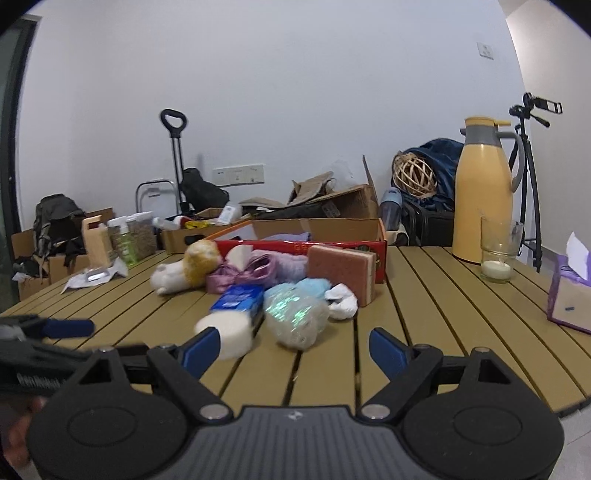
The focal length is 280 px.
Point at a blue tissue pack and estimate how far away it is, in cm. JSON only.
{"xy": [239, 299], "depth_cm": 34.5}
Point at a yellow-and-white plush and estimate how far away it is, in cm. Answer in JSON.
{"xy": [184, 269], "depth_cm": 42.8}
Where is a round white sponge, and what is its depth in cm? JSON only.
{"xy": [230, 332], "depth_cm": 27.1}
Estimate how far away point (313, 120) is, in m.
1.094
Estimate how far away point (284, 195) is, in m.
1.224
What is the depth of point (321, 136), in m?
1.112
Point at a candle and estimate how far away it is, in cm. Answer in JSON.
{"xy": [498, 254], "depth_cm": 38.1}
